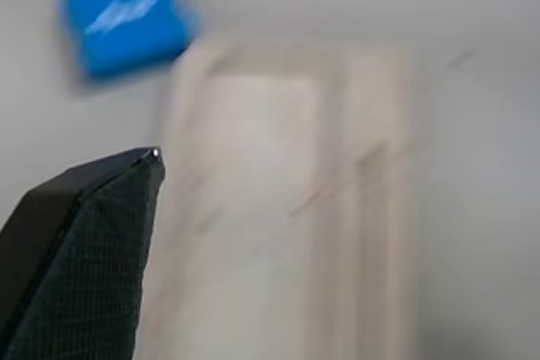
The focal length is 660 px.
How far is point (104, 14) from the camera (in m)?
0.171
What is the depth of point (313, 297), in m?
0.141
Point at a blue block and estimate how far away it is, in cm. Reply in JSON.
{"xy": [126, 20], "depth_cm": 17.1}
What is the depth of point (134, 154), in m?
0.098
